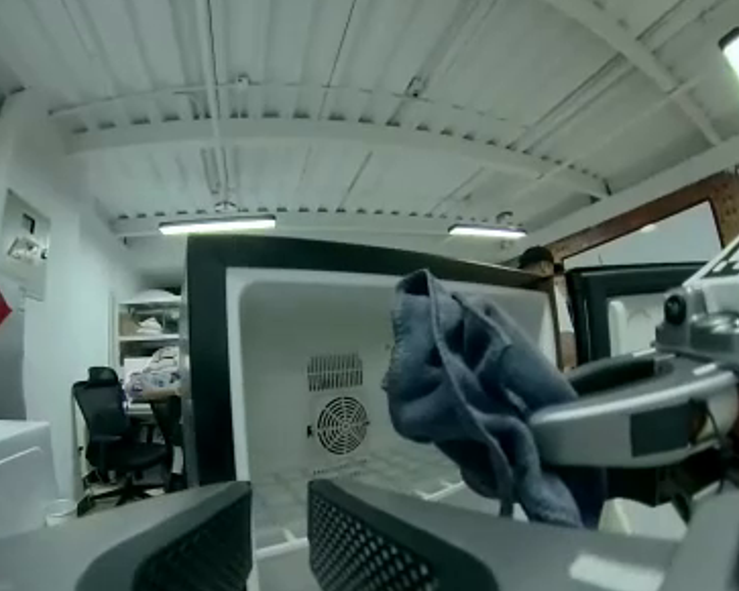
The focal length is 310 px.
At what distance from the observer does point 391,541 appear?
65mm

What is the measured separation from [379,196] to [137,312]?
10.416ft

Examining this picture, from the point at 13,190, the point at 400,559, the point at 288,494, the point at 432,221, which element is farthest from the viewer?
the point at 432,221

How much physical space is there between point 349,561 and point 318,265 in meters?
0.16

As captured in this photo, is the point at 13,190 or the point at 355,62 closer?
the point at 13,190

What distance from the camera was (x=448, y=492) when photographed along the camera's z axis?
0.28 metres

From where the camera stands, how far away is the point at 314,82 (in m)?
1.90

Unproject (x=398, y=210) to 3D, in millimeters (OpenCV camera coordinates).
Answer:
(385, -1081, 4024)

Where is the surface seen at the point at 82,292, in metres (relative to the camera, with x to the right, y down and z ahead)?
(-2.528, -0.088, 1.974)

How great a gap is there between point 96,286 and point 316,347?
3186 millimetres

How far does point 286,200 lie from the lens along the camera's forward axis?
3.43 m

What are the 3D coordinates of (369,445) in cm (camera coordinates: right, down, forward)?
(0.8, 21.8, 42.8)

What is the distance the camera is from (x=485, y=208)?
162.27 inches

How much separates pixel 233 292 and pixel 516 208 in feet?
15.14

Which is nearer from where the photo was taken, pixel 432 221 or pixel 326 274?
pixel 326 274

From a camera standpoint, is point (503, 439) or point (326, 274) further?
point (326, 274)

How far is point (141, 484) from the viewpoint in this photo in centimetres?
191.7

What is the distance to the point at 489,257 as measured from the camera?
15.259 ft

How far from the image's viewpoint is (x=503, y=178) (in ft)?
11.07

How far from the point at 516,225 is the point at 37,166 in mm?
5205

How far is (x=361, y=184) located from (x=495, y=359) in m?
3.39

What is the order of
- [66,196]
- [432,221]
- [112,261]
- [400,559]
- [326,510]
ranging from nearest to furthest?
[400,559], [326,510], [66,196], [112,261], [432,221]

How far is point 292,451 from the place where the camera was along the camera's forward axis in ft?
1.19
